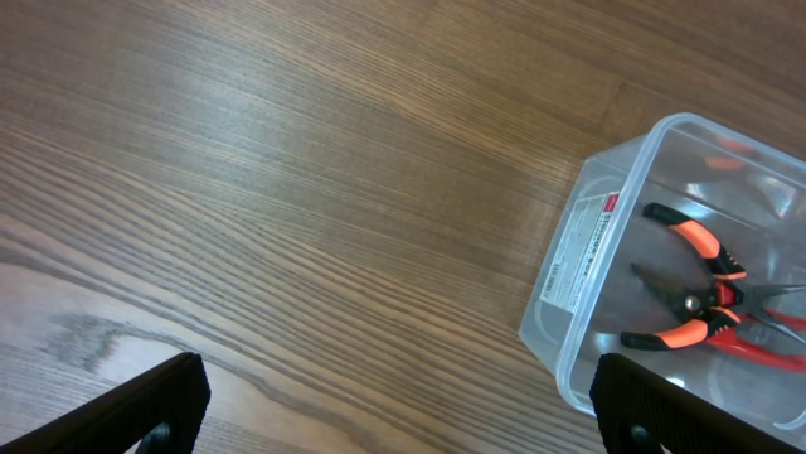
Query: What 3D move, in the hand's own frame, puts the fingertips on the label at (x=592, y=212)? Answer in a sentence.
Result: The TCP reaches the label at (x=592, y=212) after a tool-frame translation of 0.121m right, 0.033m down and 0.168m forward.
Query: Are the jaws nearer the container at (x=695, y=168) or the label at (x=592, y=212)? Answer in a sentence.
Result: Measured against the container and the label, the gripper tips sit closer to the label.
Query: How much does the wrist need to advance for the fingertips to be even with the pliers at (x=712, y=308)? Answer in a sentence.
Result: Projected onto the approach axis, the distance from the fingertips to the pliers at (x=712, y=308) comes to 0.192m.
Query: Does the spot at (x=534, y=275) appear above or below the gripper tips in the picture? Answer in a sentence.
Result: The spot at (x=534, y=275) appears above the gripper tips in the picture.
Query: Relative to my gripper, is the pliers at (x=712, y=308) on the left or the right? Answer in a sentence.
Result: For alignment with the pliers at (x=712, y=308), the direction of travel is right.
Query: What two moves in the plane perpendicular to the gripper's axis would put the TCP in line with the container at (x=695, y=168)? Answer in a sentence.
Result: In the tool frame, pointing the fingers straight at the container at (x=695, y=168) calls for a shift of 0.244m right and 0.031m down.
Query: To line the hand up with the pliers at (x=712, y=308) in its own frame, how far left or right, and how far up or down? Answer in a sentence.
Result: To center the pliers at (x=712, y=308) on the tool axis, the gripper moves 0.247m right and 0.127m down.
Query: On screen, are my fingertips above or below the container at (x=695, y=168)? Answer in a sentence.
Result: The fingertips appear below the container at (x=695, y=168) in the image.
